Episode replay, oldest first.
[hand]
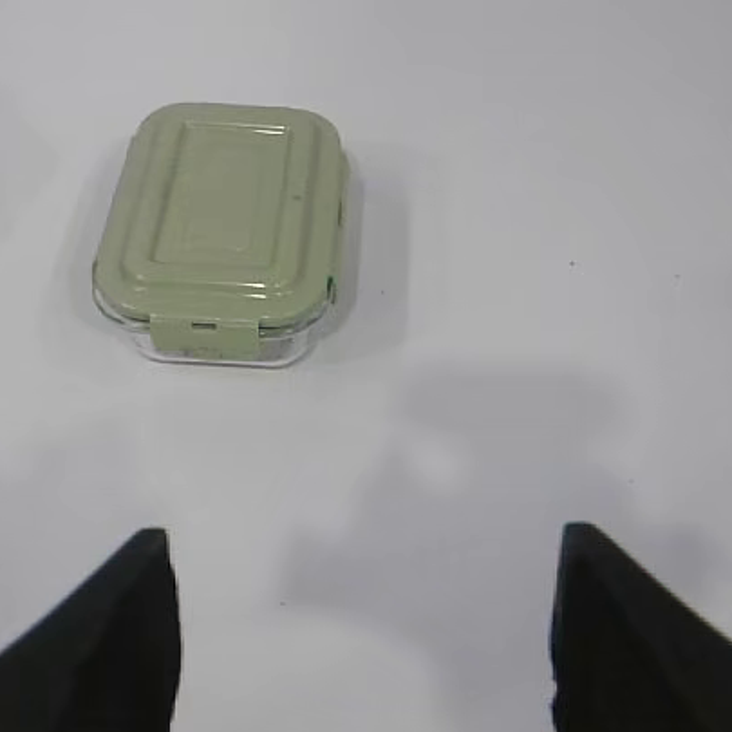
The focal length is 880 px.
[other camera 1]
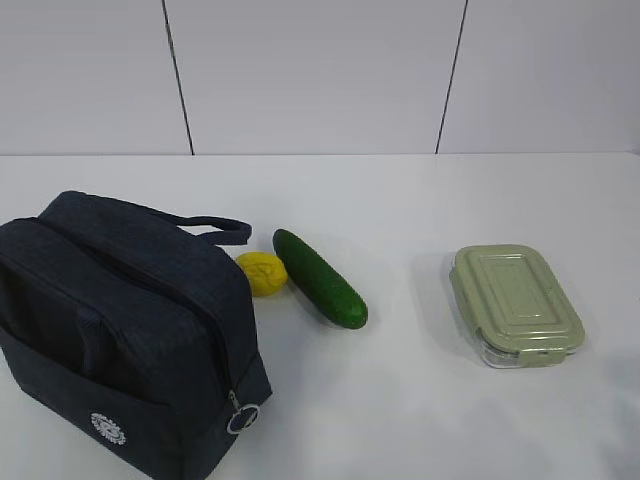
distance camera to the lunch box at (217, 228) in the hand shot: 0.390 meters
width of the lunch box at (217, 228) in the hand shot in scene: 0.106 meters
